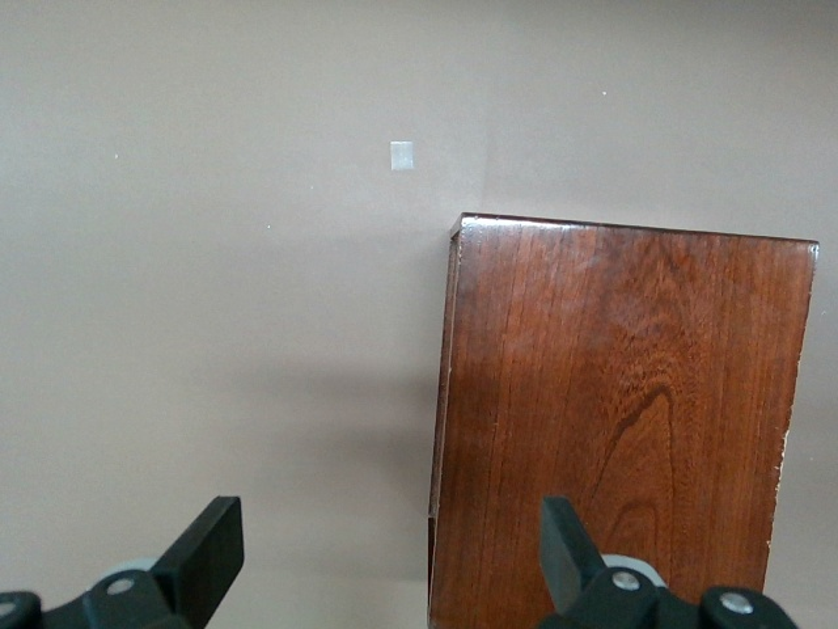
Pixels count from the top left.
Where's the glossy dark wooden box near (618, 374) relative to the claw, left or right? Answer: right
How far ahead of your fingertips is the glossy dark wooden box near (618, 374), counting only the way the gripper faces? (Unit: mm) Digits only. Answer: 206
